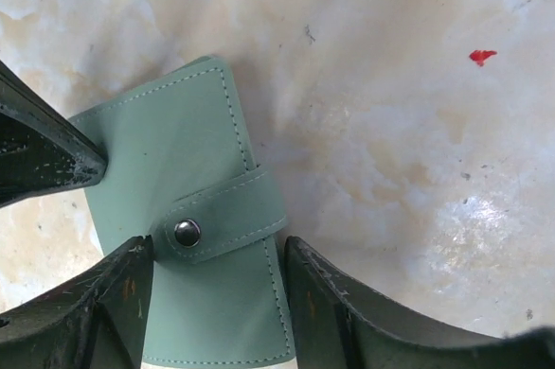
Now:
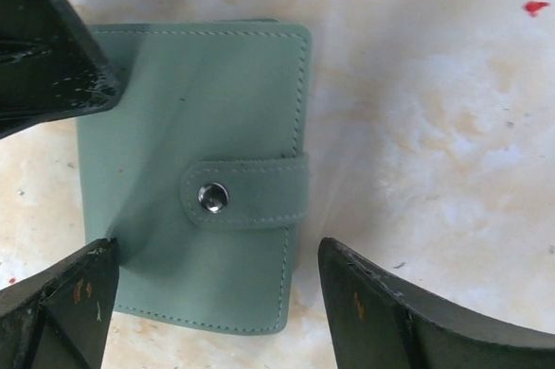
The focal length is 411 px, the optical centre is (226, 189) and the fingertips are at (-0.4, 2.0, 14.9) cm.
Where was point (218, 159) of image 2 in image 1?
[183, 197]
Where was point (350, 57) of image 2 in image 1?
[299, 110]
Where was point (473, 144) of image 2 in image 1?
[429, 195]
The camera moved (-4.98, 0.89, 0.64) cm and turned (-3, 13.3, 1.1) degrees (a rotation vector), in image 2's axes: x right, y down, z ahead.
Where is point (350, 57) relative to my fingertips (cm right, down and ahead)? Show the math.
In image 1: (299, 110)
Lens distortion: small
With the camera's turn undone = (299, 110) rotated by (3, -13.3, -1.1) degrees = (201, 88)
Disparity in x = 201 - 350 = -149 px
Pixels from centre = 201 - 226 = -25 px
Depth = (focal length * move right - pixels from centre * move ahead) / disparity = (411 * (-4.98) - (-25) * 0.64) / (-149) = (-2046.78 - (-16)) / (-149) = -2030.78 / (-149) = 13.6 cm
Right of the camera = (x - centre x) * depth / focal length = (350 - 226) * 13.6 / 411 = 4.1 cm
Down from the camera = (y - centre y) * depth / focal length = (57 - 189) * 13.6 / 411 = -4.4 cm
From the fingertips = (right, down, depth) - fingertips = (4.1, -4.4, 13.6) - (-0.4, 2.0, 14.9) = (4.5, -6.4, -1.3) cm
Would closing now pinch that exact spot? no
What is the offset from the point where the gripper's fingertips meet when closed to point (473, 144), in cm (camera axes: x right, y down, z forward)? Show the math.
In image 1: (429, 195)
Lens distortion: small
With the camera's turn undone = (429, 195) rotated by (3, -13.3, -1.1) degrees = (321, 171)
Disparity in x = 321 - 473 = -152 px
Pixels from centre = 321 - 226 = 95 px
Depth = (focal length * move right - pixels from centre * move ahead) / disparity = (411 * (-4.98) - 95 * 0.64) / (-152) = (-2046.78 - 60.8) / (-152) = -2107.58 / (-152) = 13.9 cm
Right of the camera = (x - centre x) * depth / focal length = (473 - 226) * 13.9 / 411 = 8.4 cm
Down from the camera = (y - centre y) * depth / focal length = (144 - 189) * 13.9 / 411 = -1.5 cm
From the fingertips = (right, down, depth) - fingertips = (8.4, -1.5, 13.9) - (-0.4, 2.0, 14.9) = (8.8, -3.5, -1.0) cm
Would closing now pinch that exact spot? no
